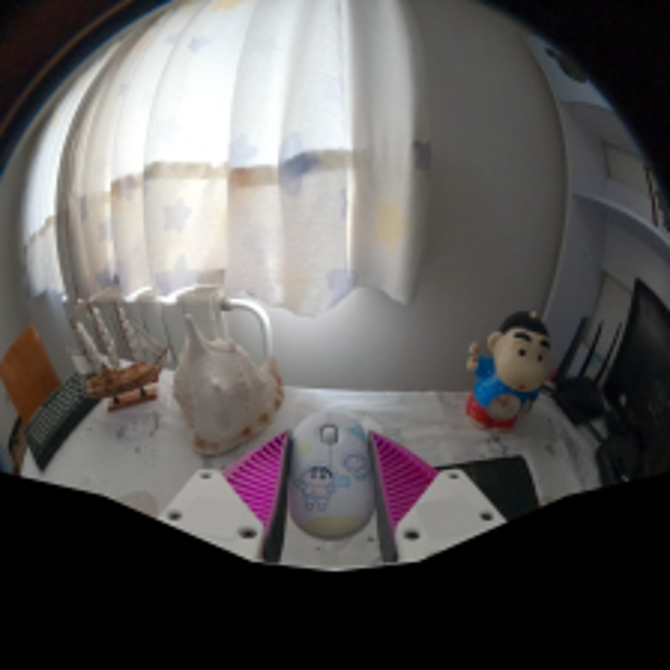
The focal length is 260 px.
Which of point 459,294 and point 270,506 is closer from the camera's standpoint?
point 270,506

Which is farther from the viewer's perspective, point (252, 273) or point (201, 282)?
point (201, 282)

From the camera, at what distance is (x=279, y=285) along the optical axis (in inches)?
21.98

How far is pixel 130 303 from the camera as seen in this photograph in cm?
59.0

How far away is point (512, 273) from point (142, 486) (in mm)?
951

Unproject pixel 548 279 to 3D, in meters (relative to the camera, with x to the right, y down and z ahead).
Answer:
(0.646, -0.164, 0.575)

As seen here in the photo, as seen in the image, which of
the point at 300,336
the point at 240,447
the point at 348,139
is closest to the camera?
the point at 240,447

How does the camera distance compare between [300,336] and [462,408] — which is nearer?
[462,408]

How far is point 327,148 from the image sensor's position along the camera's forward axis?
15.14 inches

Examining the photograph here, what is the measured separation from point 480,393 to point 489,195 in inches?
18.59

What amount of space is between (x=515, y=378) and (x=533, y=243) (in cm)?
46.3

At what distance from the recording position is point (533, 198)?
46.8 centimetres

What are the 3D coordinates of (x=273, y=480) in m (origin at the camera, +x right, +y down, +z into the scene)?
(-0.026, 0.062, 0.096)

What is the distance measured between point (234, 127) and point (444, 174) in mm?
477

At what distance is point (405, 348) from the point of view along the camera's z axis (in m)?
0.74

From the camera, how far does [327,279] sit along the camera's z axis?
507mm

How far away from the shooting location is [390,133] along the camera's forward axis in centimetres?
42.3

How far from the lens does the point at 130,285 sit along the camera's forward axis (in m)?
0.57

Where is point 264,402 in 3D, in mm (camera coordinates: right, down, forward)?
(-119, 116, 422)

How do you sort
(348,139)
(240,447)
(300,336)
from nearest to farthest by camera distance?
1. (240,447)
2. (348,139)
3. (300,336)

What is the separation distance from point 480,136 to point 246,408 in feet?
2.54

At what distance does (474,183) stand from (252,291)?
59.6cm

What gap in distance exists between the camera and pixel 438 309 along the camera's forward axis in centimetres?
67.3
